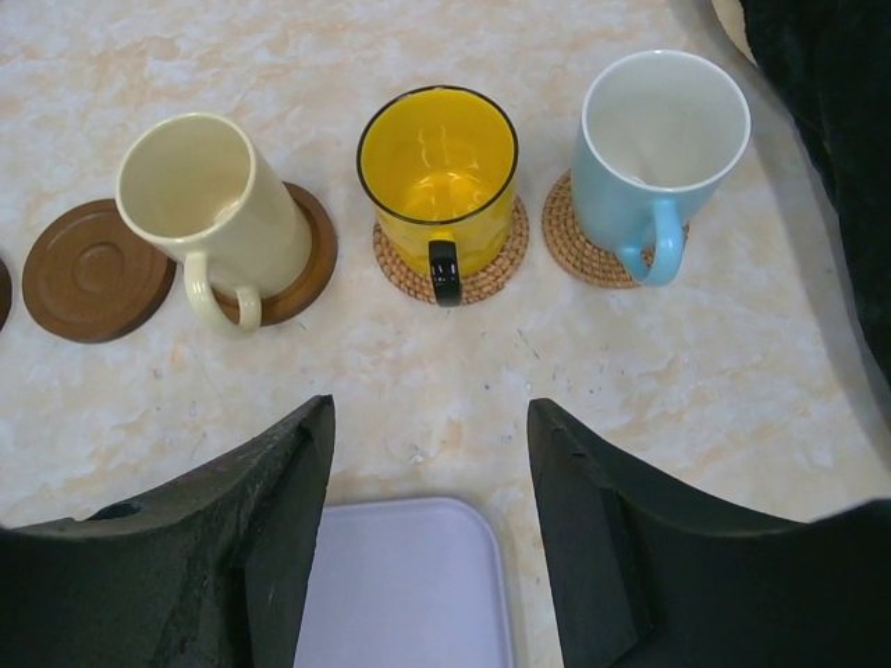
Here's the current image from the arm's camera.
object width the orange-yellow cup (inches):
3.5
